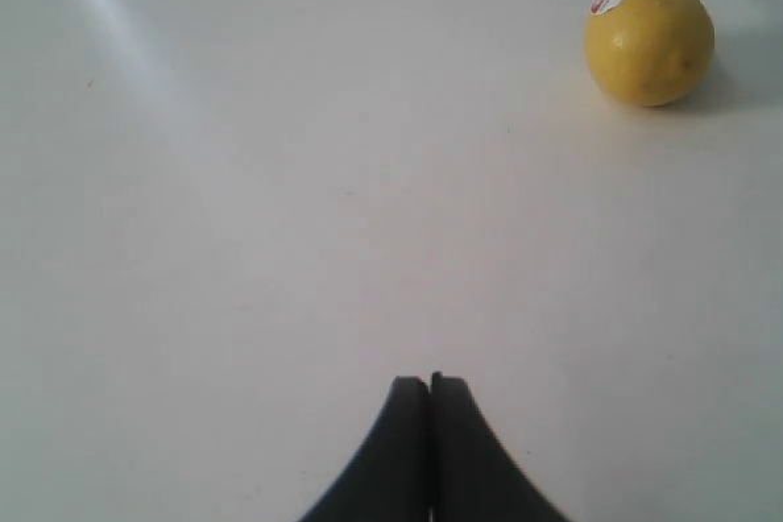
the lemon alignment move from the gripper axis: 9.9 cm right, then 5.7 cm up.
